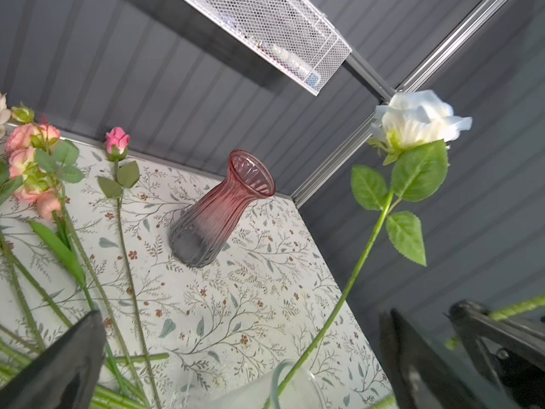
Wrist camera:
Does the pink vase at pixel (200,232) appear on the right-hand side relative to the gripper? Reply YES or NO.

NO

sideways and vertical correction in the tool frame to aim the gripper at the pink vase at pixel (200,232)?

left by 72 millimeters and down by 236 millimeters

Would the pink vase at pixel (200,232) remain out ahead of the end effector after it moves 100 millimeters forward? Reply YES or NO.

YES

